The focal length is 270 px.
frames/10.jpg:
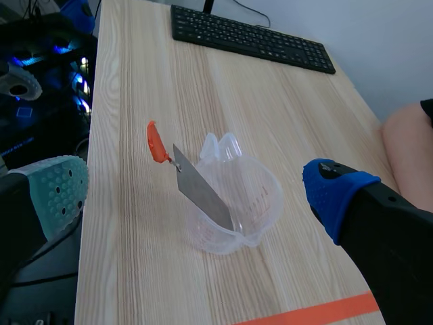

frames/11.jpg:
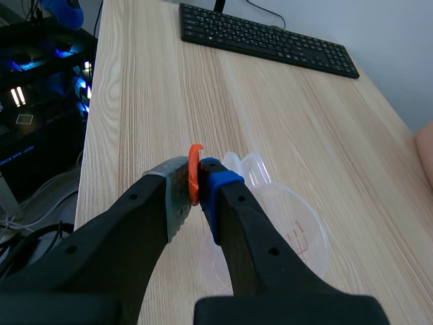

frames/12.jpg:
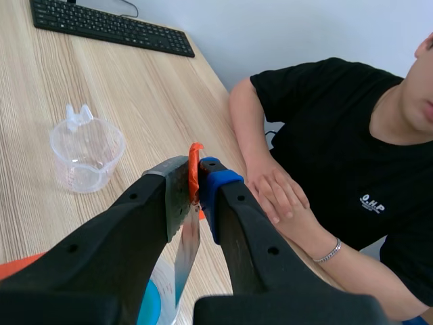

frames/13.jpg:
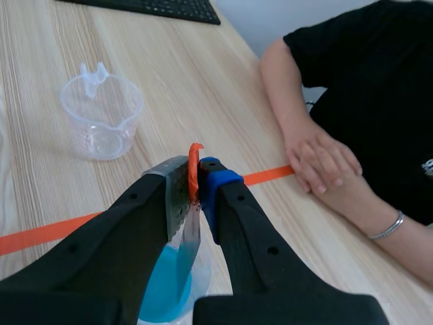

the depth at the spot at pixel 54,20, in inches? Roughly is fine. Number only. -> 20
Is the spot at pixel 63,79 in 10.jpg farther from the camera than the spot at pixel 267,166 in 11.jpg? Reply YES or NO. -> YES.
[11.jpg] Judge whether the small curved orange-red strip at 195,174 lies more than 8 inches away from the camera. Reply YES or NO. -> NO.
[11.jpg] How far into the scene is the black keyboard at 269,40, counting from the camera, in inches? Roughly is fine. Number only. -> 22
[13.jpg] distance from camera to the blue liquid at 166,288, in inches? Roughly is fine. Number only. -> 11
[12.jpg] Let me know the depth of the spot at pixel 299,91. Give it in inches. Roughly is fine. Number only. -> 25
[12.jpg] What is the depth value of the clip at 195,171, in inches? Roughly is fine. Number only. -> 5
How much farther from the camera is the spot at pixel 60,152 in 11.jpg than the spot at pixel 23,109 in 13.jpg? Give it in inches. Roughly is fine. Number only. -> 24
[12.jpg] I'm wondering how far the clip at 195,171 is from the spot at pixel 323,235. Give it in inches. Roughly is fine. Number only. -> 18
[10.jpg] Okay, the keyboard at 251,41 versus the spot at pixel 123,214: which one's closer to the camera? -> spot at pixel 123,214
